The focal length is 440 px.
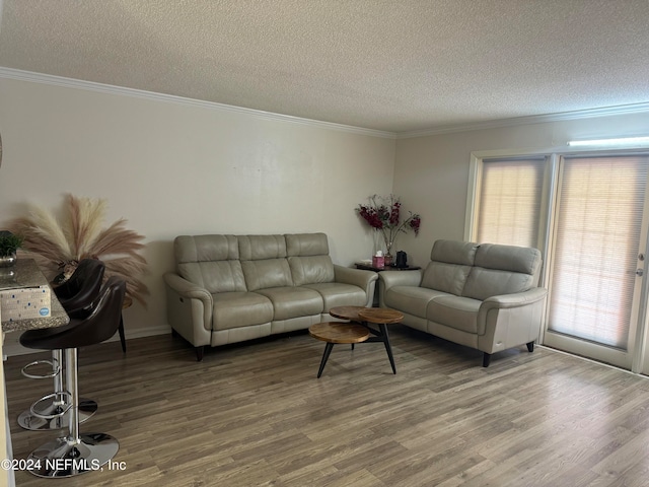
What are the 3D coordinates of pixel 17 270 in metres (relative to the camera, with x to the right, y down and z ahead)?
(-1.89, 0.17, 2.72)

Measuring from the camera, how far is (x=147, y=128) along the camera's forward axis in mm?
4309

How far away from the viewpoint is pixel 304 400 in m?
3.21

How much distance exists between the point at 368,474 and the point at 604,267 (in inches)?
127

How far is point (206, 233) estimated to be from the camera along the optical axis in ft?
15.7

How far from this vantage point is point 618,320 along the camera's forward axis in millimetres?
4141

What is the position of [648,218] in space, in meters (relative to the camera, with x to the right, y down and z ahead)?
(2.86, -0.22, 3.89)

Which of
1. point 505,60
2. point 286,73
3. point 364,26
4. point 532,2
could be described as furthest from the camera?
point 286,73

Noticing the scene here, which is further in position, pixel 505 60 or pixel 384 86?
pixel 384 86

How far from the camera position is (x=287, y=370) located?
12.3 feet

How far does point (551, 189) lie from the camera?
457 centimetres

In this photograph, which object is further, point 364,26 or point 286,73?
point 286,73

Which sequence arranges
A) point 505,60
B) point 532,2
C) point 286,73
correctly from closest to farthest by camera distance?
1. point 532,2
2. point 505,60
3. point 286,73

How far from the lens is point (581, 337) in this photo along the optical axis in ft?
14.5

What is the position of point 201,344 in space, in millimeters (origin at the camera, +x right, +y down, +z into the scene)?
(-1063, 871, 3809)

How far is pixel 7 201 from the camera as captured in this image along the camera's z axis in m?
3.71

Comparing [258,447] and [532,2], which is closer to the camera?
[532,2]

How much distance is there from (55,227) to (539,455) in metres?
3.99

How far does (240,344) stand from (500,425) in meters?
2.43

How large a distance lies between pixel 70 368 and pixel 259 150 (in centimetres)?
322

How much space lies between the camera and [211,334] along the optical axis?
3861 mm

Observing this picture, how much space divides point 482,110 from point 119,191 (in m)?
3.64

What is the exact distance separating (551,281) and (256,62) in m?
3.66
